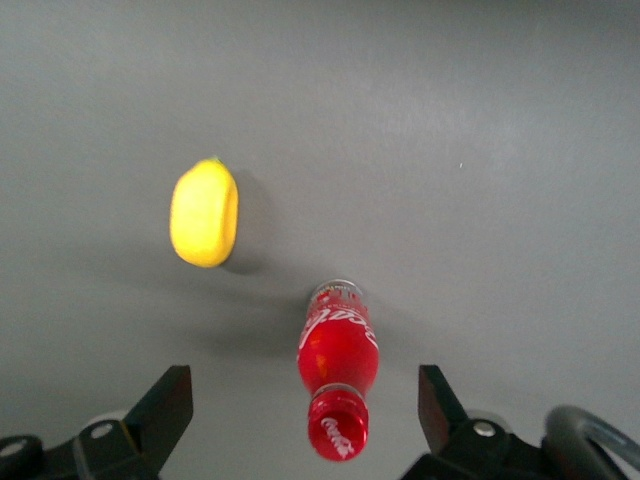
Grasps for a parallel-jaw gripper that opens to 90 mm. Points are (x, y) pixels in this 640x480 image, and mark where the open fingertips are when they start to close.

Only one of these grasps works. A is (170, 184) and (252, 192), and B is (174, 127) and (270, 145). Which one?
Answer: A

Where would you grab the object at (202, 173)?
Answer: [[162, 186], [261, 208]]

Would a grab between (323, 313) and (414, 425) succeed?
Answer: No

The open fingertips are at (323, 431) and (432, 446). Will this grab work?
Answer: No

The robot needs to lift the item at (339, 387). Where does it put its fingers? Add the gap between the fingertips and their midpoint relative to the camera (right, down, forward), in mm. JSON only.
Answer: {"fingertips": [[282, 416], [391, 370]], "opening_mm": 58, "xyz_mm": [6, 74, 184]}

